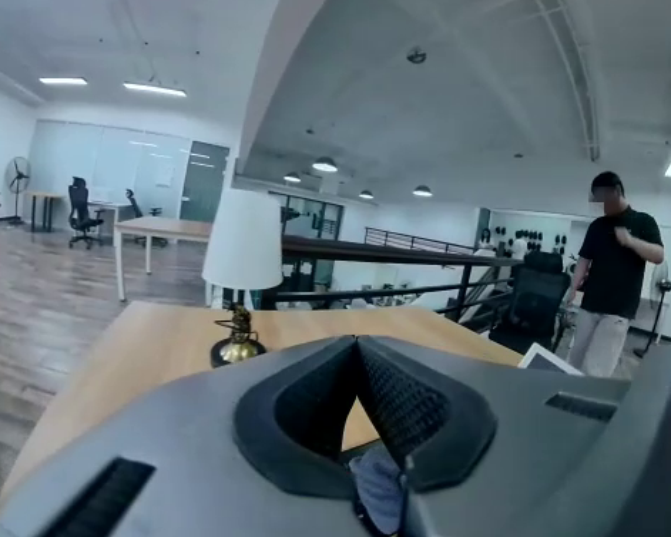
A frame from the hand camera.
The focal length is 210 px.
<question>How far back from the lens is pixel (221, 144)?</question>
<answer>Approximately 388 centimeters.</answer>
<question>what depth is pixel (450, 124) at</question>
<answer>It's roughly 313 centimeters from the lens.</answer>
<question>Give the depth of pixel (496, 103) relative to the camera.</question>
<answer>About 220 centimeters.</answer>
<question>How far from pixel (354, 89) is pixel (221, 144)?</question>
<answer>Approximately 304 centimeters.</answer>
<question>What distance is pixel (252, 69) from the camera at?</question>
<answer>Looks like 262 centimeters.</answer>
<question>What's the camera depth reading for pixel (527, 361)?</question>
<answer>Approximately 14 centimeters.</answer>
